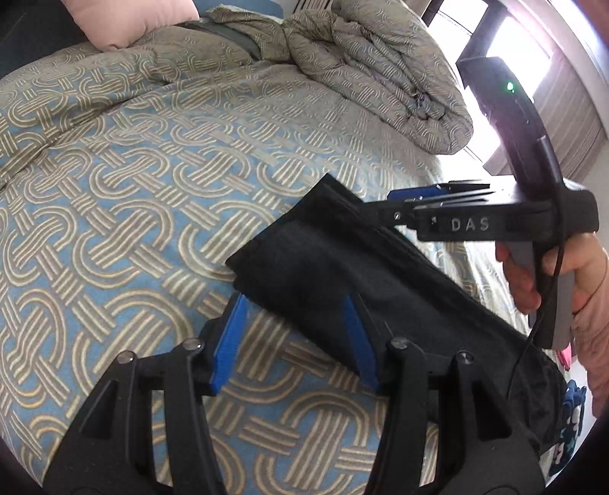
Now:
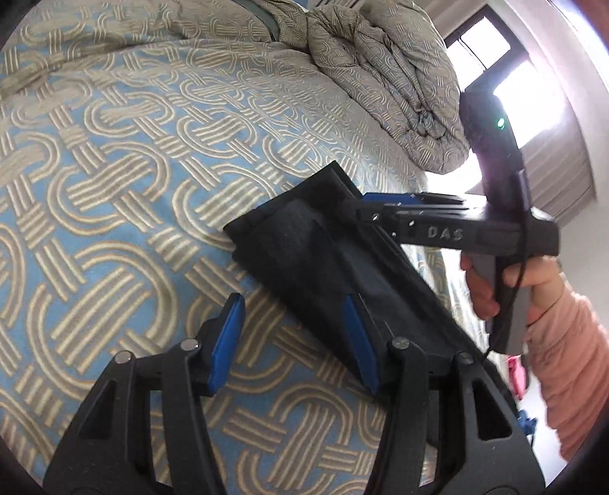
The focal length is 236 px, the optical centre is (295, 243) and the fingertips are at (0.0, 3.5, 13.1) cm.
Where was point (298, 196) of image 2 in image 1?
[295, 216]
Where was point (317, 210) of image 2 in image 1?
[314, 226]
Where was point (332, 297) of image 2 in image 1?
[334, 307]
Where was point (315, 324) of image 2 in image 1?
[322, 336]
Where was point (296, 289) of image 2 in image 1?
[298, 306]
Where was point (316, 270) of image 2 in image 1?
[314, 285]
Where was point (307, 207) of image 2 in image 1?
[302, 226]
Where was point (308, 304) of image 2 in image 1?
[312, 318]
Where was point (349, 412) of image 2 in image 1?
[364, 414]
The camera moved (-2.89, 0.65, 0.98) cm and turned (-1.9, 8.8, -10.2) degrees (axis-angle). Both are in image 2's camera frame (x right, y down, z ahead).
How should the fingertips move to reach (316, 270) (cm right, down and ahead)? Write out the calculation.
In image 1: (314, 285)
Lens distortion: small
Corrected for the turn = (314, 285) rotated by (1.9, -8.8, 10.2) degrees = (271, 277)
Disparity in x = 271 - 316 = -45 px
Pixels from centre = 271 - 295 = -24 px
Depth = (focal length * move right - pixels from centre * move ahead) / disparity = (236 * (-2.89) - (-24) * 0.98) / (-45) = (-682.04 - (-23.52)) / (-45) = -658.52 / (-45) = 14.6 cm
Right of the camera = (x - centre x) * depth / focal length = (316 - 295) * 14.6 / 236 = 1.3 cm
Down from the camera = (y - centre y) * depth / focal length = (270 - 243) * 14.6 / 236 = 1.7 cm
Offset = (right, down, depth) - fingertips = (1.3, 1.7, 14.6) - (0.0, 3.5, 13.1) = (1.3, -1.8, 1.5) cm
Between the fingers? no
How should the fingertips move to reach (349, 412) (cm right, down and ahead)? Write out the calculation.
In image 1: (364, 414)
Lens distortion: large, but it has little effect on this depth
Corrected for the turn = (364, 414) rotated by (1.9, -8.8, 10.2) degrees = (296, 405)
Disparity in x = 296 - 349 = -53 px
Pixels from centre = 296 - 295 = 1 px
Depth = (focal length * move right - pixels from centre * move ahead) / disparity = (236 * (-2.89) - 1 * 0.98) / (-53) = (-682.04 - 0.98) / (-53) = -683.02 / (-53) = 12.9 cm
Right of the camera: about 3.7 cm
Down from the camera: about 11.6 cm
Offset = (right, down, depth) - fingertips = (3.7, 11.6, 12.9) - (0.0, 3.5, 13.1) = (3.7, 8.1, -0.2) cm
Between the fingers? no
